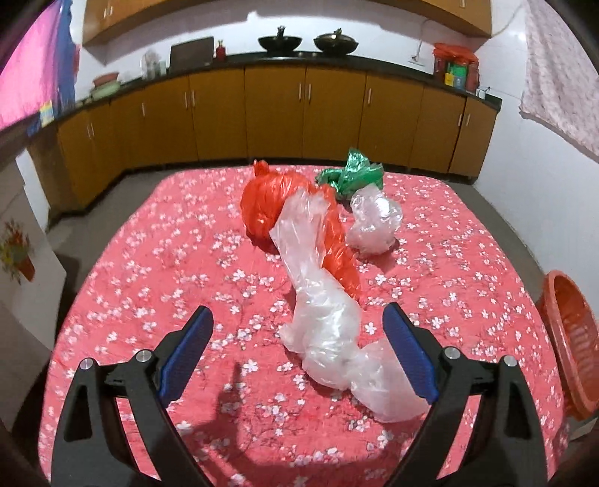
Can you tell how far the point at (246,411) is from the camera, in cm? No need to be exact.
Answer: Maybe 12 centimeters.
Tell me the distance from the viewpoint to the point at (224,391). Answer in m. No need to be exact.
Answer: Close to 0.13 meters.
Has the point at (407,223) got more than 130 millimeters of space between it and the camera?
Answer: Yes
